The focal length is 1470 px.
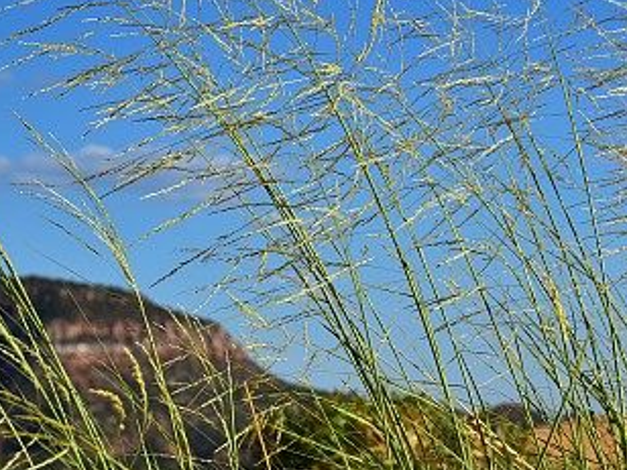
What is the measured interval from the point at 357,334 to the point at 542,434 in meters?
0.75

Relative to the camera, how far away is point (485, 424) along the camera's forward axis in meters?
3.48

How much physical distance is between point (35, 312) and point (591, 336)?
1.39 meters

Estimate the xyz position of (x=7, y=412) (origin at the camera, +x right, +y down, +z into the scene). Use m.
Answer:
(-0.66, 0.38, 3.26)

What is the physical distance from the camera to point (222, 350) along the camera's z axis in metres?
3.50

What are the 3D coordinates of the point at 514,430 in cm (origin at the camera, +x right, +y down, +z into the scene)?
(53, 52, 386)

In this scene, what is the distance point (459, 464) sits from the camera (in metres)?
3.50

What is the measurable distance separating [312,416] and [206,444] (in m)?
0.31

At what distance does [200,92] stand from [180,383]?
2.21ft

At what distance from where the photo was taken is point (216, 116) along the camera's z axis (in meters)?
3.44

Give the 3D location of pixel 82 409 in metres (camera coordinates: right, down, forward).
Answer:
(-0.47, 0.36, 3.07)

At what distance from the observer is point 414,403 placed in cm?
359

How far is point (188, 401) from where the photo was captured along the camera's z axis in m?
3.58

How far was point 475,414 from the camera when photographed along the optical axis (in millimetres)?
3591

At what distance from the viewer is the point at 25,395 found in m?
3.29

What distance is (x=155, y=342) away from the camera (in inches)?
129

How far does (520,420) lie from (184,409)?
1022mm

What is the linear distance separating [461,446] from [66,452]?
2.91 feet

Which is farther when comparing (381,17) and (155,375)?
(381,17)
